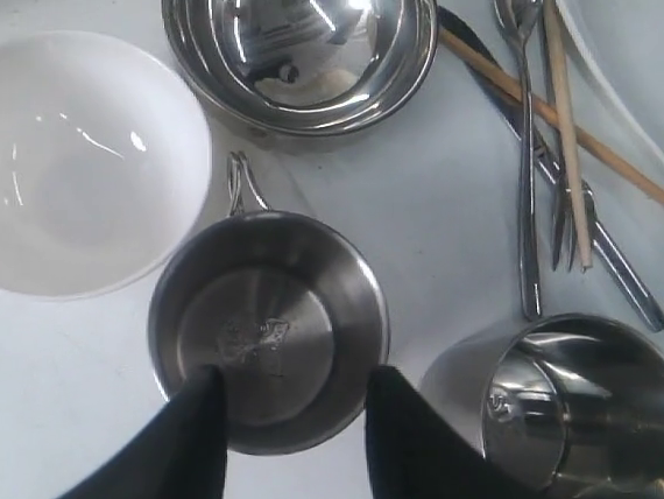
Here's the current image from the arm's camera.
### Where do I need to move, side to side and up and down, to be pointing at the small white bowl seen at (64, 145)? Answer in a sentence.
The horizontal and vertical correction to target the small white bowl seen at (64, 145) is 11.0 centimeters left and 2.4 centimeters up.

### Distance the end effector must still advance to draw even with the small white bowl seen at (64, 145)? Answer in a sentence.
The gripper's remaining advance to be level with the small white bowl seen at (64, 145) is 17.6 centimeters.

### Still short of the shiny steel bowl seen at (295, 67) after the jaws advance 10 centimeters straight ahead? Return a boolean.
true

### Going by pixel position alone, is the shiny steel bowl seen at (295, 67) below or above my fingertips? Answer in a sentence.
The shiny steel bowl seen at (295, 67) appears above the fingertips in the 2D image.

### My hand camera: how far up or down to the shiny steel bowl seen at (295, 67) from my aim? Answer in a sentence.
Relative to where the jaws point in the wrist view, the shiny steel bowl seen at (295, 67) is 6.0 centimeters up.

